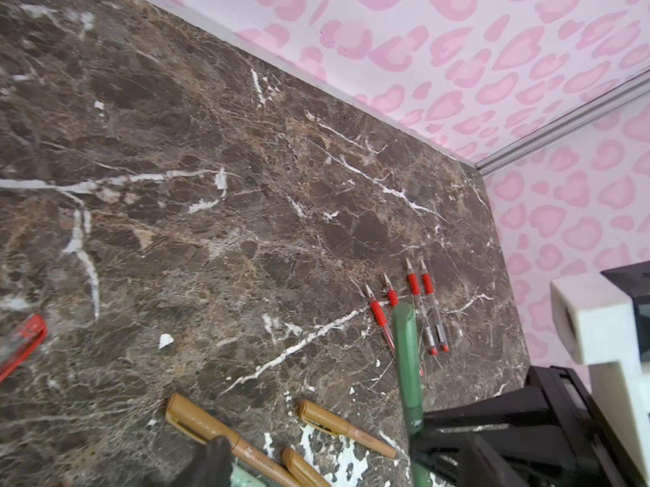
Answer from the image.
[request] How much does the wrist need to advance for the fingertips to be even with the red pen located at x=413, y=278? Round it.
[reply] Approx. 34 cm
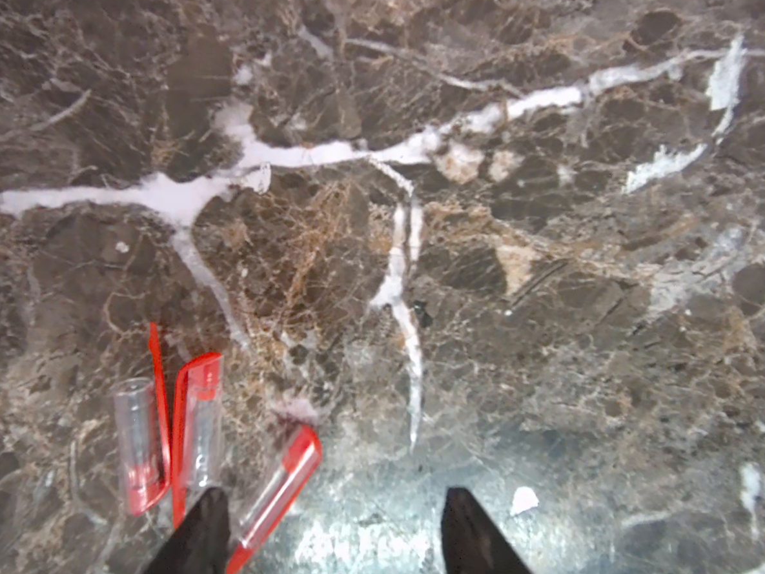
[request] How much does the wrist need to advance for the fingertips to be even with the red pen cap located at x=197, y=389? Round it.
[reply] Approx. 3 cm
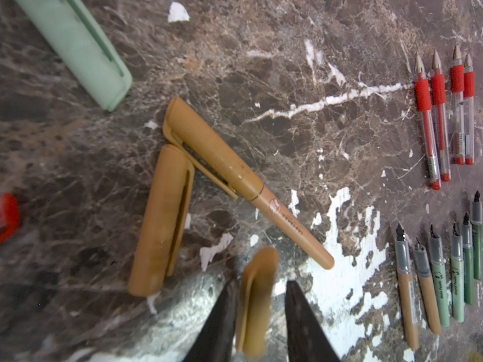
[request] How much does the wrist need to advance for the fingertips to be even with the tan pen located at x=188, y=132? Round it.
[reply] Approx. 3 cm
